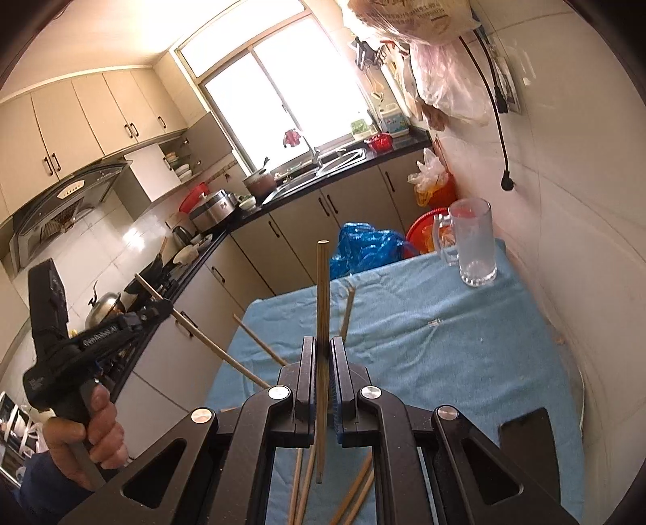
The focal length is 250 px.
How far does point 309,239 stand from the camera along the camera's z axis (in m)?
1.610

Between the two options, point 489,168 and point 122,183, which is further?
point 122,183

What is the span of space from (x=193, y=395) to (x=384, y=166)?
1.578m

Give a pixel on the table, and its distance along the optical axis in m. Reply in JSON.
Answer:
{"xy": [444, 343], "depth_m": 0.361}

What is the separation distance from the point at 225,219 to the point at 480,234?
167.2 centimetres

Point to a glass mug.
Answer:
[472, 246]

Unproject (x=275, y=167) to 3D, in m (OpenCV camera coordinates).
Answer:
(-0.361, -0.946, 1.932)

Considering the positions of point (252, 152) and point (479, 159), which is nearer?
point (479, 159)

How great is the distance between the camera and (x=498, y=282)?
0.383 m

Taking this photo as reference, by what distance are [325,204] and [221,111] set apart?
4.334ft

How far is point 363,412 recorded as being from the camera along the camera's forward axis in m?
0.072

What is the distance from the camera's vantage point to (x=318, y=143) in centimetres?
175.9

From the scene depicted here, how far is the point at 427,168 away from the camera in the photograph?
0.977 meters

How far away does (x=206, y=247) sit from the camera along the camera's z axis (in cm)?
147.9

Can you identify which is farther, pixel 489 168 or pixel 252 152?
pixel 252 152

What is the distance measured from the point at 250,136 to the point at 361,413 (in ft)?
7.194

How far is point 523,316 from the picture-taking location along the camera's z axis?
30.6 centimetres

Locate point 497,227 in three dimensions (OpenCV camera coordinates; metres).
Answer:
(0.611, -0.176, 0.675)

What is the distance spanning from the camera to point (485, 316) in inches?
13.88
